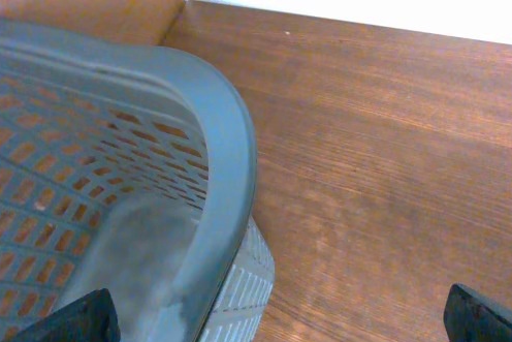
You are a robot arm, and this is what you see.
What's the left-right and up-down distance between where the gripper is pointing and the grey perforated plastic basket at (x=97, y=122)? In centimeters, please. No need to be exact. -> left 14 / up 1
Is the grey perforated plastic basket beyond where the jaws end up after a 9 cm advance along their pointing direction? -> Yes
